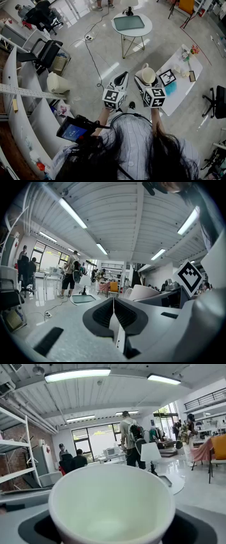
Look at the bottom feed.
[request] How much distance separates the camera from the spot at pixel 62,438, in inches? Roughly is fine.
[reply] I'd say 187 inches.
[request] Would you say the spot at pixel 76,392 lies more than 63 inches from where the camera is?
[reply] Yes
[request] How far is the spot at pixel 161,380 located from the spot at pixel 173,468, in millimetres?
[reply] Looks like 2582 millimetres.
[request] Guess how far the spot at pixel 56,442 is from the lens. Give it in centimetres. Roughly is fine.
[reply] Somewhere near 467 centimetres.
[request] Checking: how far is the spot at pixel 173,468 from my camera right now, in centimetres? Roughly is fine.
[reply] It's 279 centimetres away.
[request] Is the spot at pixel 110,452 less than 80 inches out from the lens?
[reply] No
